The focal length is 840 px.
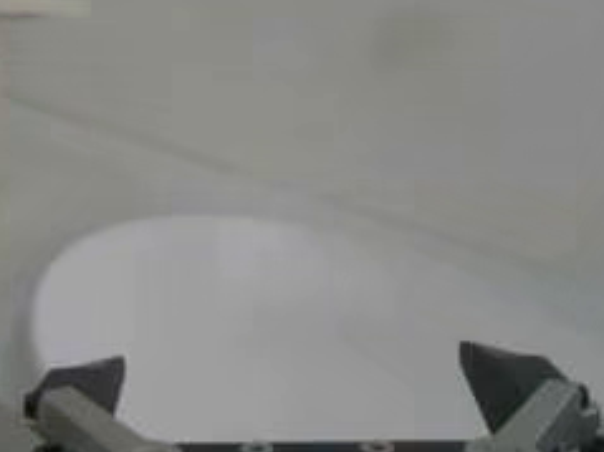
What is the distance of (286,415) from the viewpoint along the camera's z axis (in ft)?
1.103

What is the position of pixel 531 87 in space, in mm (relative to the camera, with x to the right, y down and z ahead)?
(176, -108, 646)

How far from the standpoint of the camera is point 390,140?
0.659 metres

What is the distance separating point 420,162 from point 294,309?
267mm

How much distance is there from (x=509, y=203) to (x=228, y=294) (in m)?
0.328

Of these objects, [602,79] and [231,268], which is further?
[602,79]

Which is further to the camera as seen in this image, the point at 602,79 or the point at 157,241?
the point at 602,79

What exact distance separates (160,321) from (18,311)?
0.061m

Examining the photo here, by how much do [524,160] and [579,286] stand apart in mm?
109

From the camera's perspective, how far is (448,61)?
641 mm

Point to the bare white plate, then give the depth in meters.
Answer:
[279,286], 0.441 meters

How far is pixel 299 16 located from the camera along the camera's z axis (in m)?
0.633

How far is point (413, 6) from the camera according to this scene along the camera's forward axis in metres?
0.630

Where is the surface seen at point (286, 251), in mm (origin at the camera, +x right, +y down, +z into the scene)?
(-9, 13, 464)

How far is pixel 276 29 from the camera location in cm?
63.6

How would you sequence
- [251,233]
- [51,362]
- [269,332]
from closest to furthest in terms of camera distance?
[51,362]
[269,332]
[251,233]

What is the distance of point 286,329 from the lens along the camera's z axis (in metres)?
0.412

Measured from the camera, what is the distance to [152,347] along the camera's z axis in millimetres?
350
